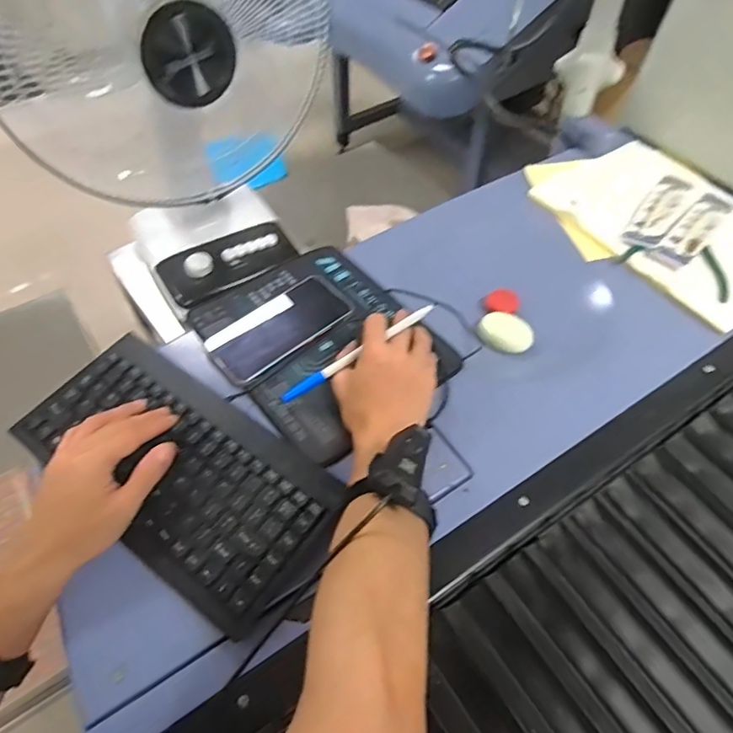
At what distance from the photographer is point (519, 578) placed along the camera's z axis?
0.461 m

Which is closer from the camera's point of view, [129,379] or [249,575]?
[249,575]

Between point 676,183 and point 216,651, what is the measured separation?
808 mm

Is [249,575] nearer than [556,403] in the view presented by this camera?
Yes

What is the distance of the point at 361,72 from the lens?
2.079 meters

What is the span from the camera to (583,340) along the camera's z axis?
2.018ft

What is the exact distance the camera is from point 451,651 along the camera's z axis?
1.419 ft

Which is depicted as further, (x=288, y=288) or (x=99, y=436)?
(x=288, y=288)

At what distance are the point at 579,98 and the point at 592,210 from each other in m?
0.200

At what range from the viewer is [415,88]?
4.627 feet

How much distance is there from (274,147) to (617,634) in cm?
83.2

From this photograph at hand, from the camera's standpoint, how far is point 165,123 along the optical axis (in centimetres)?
75.7

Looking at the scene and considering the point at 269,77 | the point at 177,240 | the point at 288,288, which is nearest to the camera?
the point at 288,288

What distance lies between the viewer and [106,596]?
0.426 m

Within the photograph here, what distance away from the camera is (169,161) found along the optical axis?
2.655 ft

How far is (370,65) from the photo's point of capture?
6.455 feet

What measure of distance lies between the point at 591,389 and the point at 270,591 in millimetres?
382

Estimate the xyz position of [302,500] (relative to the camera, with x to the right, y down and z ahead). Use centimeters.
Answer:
(-5.4, 11.4, 45.8)

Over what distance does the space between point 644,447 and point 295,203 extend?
900 millimetres

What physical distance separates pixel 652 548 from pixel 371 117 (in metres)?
2.242

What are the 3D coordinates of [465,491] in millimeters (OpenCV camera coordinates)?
(91, 115, 496)

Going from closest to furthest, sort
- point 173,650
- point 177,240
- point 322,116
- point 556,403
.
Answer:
point 173,650, point 556,403, point 177,240, point 322,116

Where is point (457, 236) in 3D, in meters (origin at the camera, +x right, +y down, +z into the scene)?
(0.118, -0.168, 0.694)
